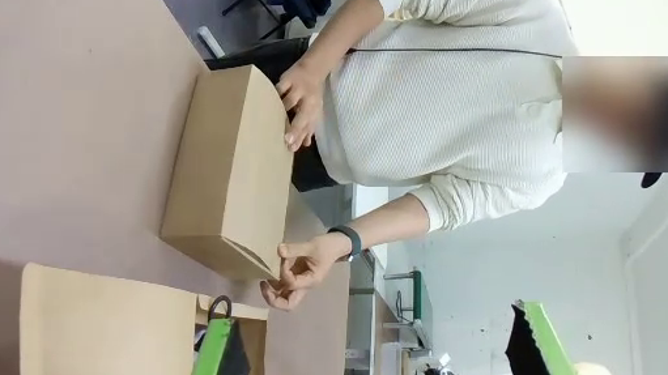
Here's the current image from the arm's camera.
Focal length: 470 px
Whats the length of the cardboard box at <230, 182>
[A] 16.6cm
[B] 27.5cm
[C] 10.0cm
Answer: B
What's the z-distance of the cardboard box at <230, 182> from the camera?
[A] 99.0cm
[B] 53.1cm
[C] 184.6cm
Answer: B
